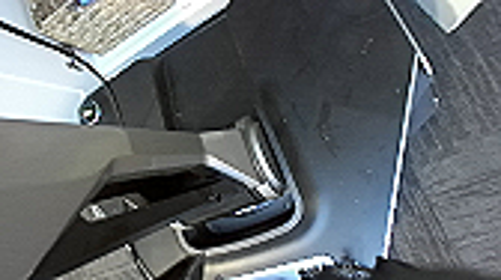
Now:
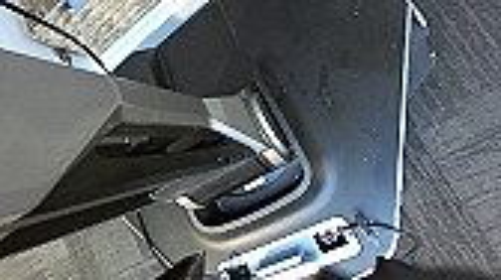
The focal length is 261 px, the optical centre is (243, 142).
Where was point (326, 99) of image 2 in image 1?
[325, 136]
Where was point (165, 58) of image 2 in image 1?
[169, 67]
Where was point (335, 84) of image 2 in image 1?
[335, 121]
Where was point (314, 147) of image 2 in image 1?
[308, 183]
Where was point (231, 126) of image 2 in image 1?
[225, 162]
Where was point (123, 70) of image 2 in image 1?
[126, 76]
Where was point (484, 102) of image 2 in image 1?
[481, 146]
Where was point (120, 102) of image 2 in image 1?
[115, 156]
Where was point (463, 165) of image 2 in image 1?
[455, 205]
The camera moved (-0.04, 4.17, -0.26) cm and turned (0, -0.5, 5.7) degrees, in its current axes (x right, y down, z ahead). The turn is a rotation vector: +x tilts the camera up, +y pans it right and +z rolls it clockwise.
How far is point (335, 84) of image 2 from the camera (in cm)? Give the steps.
Match in image 1: (335, 121)
Lens distortion: small
Without the rotation = (335, 121) rotated by (0, 0.5, -5.7) degrees = (335, 112)
Parallax in y = 112 - 84 = 28 px
Pixels from centre = 112 - 142 = -30 px
Depth = (focal length × move down - pixels from centre × move ahead) / parallax = (261 × 4.17 - (-30) × (-0.26)) / 28 = (1088.37 - 7.8) / 28 = 1080.57 / 28 = 38.6 cm
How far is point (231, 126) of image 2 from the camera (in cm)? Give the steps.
Match in image 1: (225, 162)
Lens distortion: small
Without the rotation = (225, 162) rotated by (0, 0.5, -5.7) degrees = (229, 164)
Parallax in y = 164 - 126 = 38 px
Pixels from centre = 164 - 142 = 22 px
Depth = (focal length × move down - pixels from centre × move ahead) / parallax = (261 × 4.17 - 22 × (-0.26)) / 38 = (1088.37 - (-5.72)) / 38 = 1094.09 / 38 = 28.8 cm
